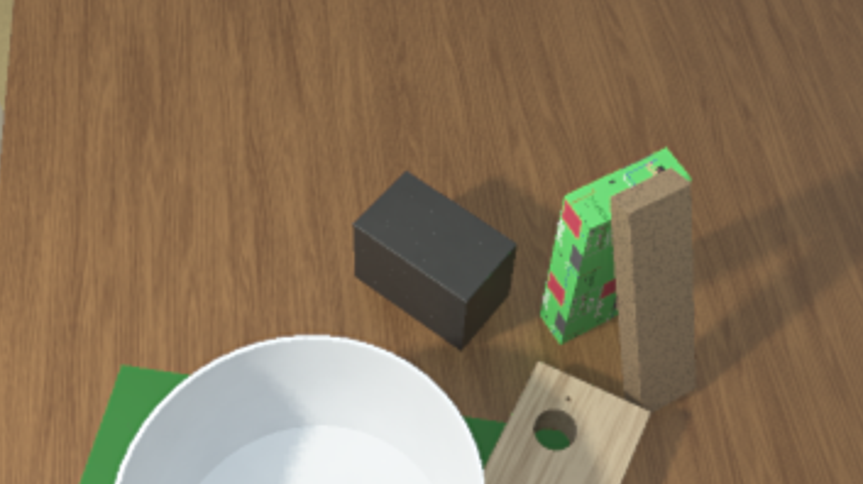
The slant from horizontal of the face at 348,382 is 84°.
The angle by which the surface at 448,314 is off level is 90°.
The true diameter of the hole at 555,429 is 1.4 inches.
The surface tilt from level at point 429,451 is 79°.
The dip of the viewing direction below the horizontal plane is 58°.
